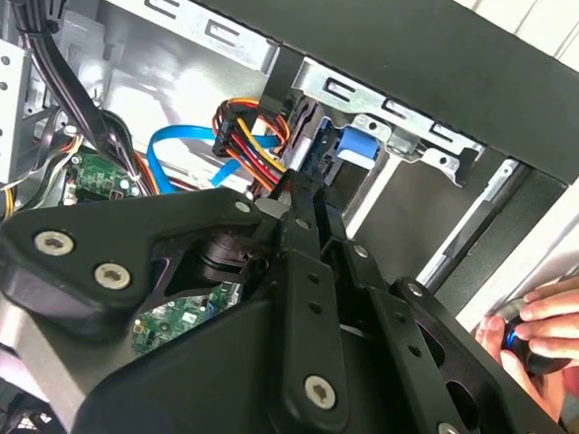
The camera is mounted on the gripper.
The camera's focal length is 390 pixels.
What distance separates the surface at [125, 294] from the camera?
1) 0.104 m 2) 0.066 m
2
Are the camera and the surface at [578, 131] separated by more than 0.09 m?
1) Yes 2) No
1
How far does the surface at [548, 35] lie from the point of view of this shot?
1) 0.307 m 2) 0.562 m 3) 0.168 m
1
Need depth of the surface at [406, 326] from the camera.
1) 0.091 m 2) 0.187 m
1
